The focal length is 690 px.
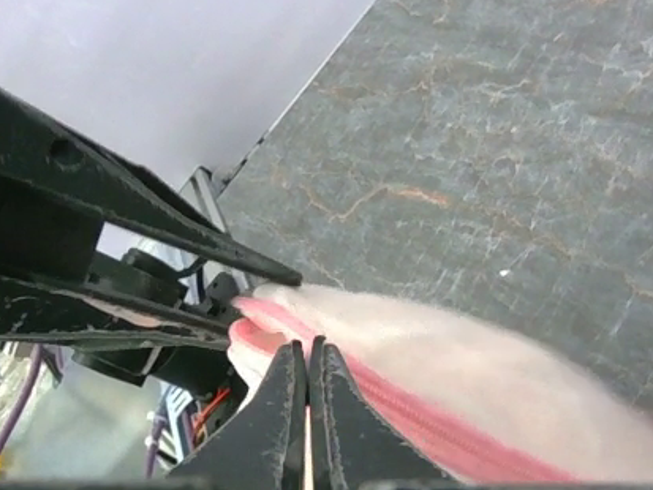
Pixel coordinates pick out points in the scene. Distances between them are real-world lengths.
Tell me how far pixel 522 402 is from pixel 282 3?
63.8cm

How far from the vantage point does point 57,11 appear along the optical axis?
2.212 feet

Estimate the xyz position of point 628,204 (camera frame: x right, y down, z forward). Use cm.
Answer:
(15.9, -2.1, 36.2)

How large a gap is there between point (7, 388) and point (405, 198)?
568 millimetres

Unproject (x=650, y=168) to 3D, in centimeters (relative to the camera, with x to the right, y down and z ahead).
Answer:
(17.0, -4.0, 36.3)

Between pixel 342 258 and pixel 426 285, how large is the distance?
0.095 m

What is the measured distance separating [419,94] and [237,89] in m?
0.284

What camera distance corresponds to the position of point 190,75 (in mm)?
745

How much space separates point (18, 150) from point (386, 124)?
415 mm

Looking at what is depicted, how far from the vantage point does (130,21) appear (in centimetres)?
69.9

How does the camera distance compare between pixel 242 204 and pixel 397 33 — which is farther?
pixel 242 204

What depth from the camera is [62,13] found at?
0.677m

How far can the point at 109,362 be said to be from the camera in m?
0.458

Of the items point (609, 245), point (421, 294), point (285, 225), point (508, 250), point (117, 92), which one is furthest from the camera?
point (117, 92)

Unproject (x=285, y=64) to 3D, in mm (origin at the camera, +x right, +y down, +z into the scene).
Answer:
(-46, -200, 771)

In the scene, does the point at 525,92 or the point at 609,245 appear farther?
the point at 525,92

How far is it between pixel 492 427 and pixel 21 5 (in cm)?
65.2

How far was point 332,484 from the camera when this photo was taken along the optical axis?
0.075 metres

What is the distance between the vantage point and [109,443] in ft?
2.097

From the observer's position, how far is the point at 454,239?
44.3 centimetres

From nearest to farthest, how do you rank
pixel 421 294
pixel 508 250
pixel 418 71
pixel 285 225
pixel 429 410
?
pixel 429 410 < pixel 508 250 < pixel 421 294 < pixel 418 71 < pixel 285 225

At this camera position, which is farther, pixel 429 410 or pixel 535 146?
pixel 535 146

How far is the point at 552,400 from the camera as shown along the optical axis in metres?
0.190
